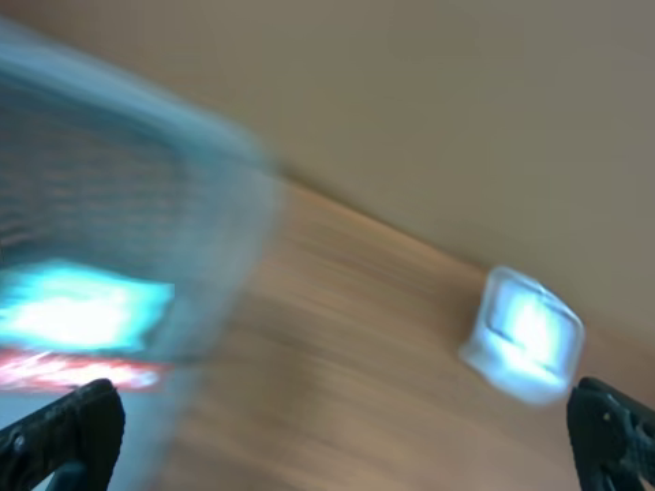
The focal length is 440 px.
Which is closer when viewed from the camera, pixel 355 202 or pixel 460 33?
pixel 460 33

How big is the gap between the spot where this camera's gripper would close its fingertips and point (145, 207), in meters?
0.383

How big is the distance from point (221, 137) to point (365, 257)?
357mm

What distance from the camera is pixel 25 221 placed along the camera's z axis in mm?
477

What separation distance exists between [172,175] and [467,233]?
1.420 feet

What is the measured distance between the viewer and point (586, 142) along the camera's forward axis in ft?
1.534

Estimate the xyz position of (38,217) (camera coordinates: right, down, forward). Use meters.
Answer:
(-0.302, -0.029, 0.477)

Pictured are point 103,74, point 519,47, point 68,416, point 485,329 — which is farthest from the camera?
point 485,329

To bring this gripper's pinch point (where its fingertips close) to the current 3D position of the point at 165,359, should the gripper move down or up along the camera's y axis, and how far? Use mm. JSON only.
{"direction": "down", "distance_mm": 87}

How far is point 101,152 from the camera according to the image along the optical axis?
0.392 m

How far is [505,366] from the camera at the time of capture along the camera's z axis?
55.6cm

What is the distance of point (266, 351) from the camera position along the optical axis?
1.794 ft

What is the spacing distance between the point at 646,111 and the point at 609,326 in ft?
1.281

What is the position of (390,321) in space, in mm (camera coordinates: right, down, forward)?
(89, 105, 611)

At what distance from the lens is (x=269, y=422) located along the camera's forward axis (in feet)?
1.653

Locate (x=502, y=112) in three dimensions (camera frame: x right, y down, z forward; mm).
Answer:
(195, -148, 482)

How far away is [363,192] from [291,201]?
11.0 cm

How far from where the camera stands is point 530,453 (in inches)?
21.96

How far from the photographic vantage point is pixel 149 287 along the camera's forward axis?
496 millimetres

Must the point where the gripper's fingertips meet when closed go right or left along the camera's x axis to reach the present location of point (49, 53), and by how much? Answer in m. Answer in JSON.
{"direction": "left", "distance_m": 0.216}

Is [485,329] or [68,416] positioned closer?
[68,416]

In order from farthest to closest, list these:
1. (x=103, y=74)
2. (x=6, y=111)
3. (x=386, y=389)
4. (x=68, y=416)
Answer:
(x=386, y=389) > (x=6, y=111) > (x=103, y=74) > (x=68, y=416)

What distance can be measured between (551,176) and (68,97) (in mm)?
501

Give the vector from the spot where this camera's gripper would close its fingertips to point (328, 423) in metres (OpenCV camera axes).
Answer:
(-0.003, 0.175, 0.423)

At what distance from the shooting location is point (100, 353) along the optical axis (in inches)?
18.03

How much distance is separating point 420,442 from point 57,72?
52.5 centimetres

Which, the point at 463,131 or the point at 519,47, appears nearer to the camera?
the point at 519,47
